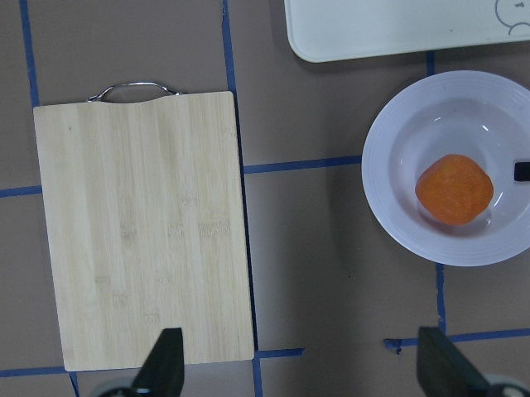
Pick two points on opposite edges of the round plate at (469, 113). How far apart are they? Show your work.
True size ~ 22.0 cm
Edge pixels: (445, 73), (445, 263)
Size in the image = 263 - 73 = 190 px
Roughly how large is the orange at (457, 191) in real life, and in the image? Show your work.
True size ~ 7.5 cm
Edge pixels: (430, 165), (479, 213)
Size in the image = sqrt((479 - 430)**2 + (213 - 165)**2) = 69 px
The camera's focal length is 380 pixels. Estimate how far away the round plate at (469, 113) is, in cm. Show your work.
Distance = focal length * true size / size in the image = 380 * 22.0 / 190 = 44.0 cm
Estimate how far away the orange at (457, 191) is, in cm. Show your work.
Distance = focal length * true size / size in the image = 380 * 7.5 / 69 = 41.3 cm
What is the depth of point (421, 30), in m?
0.456
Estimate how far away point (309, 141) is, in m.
0.470
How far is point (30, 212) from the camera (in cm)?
47.9
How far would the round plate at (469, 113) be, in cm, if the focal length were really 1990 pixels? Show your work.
Distance = focal length * true size / size in the image = 1990 * 22.0 / 190 = 230.4 cm
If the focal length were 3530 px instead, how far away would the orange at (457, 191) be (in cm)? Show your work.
Distance = focal length * true size / size in the image = 3530 * 7.5 / 69 = 383.7 cm
